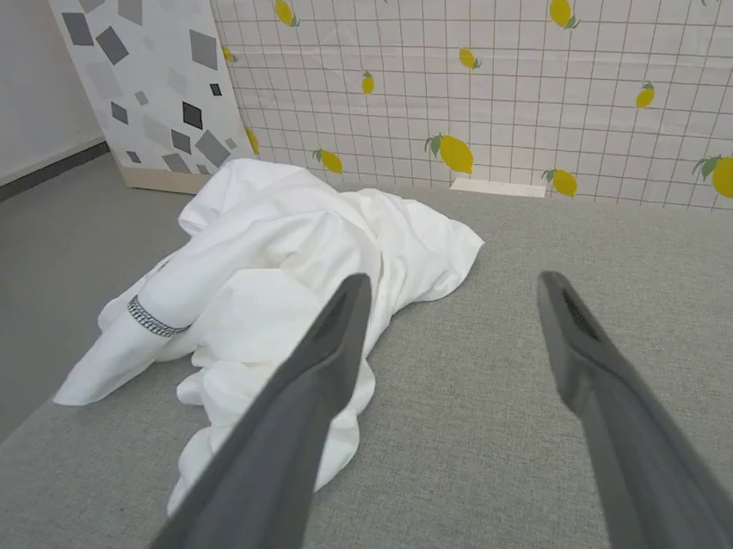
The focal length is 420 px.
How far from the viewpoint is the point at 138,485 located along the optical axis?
0.260 metres

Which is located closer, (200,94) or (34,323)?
(34,323)

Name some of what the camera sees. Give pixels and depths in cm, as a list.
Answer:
- garment (274,263): 27.4 cm

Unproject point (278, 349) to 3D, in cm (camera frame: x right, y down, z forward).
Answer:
(-4.8, 4.1, 24.8)

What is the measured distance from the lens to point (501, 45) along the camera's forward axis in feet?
2.588

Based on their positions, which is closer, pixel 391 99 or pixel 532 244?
pixel 532 244

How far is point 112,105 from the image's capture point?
1.297 metres

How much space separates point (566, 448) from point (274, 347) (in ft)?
0.561

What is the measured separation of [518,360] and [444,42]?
0.784 m

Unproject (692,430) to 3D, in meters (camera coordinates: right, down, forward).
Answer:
(0.179, 0.087, 0.206)

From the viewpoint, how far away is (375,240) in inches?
12.13

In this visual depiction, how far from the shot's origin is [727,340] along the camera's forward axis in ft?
0.802

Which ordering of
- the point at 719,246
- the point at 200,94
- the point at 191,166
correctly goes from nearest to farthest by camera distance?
1. the point at 719,246
2. the point at 200,94
3. the point at 191,166

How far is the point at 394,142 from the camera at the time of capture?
101.4cm

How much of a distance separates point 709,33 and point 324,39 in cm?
76.6

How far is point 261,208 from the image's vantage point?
302mm

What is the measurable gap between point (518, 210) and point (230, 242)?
294 millimetres

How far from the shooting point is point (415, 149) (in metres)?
1.004
